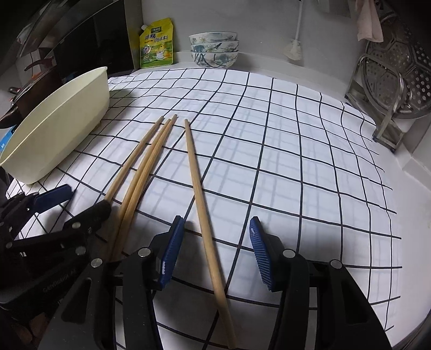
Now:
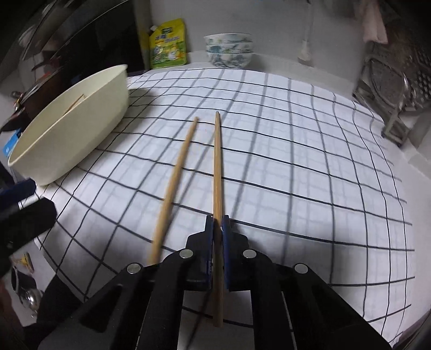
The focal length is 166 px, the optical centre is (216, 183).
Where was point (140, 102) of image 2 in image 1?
[120, 104]
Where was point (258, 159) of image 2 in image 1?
[219, 164]
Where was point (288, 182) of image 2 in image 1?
[250, 190]
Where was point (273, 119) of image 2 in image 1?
[247, 120]
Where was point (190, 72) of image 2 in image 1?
[173, 72]
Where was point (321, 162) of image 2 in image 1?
[294, 167]
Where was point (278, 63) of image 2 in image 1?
[266, 63]
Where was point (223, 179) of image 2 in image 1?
[177, 184]
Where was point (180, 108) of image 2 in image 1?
[154, 110]
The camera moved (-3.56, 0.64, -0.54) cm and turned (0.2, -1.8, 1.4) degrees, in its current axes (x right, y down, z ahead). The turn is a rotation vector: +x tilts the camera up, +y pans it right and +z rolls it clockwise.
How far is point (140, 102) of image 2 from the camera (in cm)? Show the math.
In image 1: (120, 104)
Lens distortion: too large to triangulate
Estimated depth ≈ 26.3 cm
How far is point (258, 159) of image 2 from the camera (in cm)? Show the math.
In image 1: (219, 164)
Lens distortion: small
Corrected for the turn = (219, 164) rotated by (-0.2, 1.8, -1.4) degrees = (224, 164)
Disparity in x = 224 - 258 = -34 px
Pixels from centre = 224 - 216 = 8 px
Depth = (focal length · move right - pixels from centre · move ahead) / disparity = (166 · (-3.56) - 8 · (-0.54)) / (-34) = (-590.96 - (-4.32)) / (-34) = -586.64 / (-34) = 17.3 cm
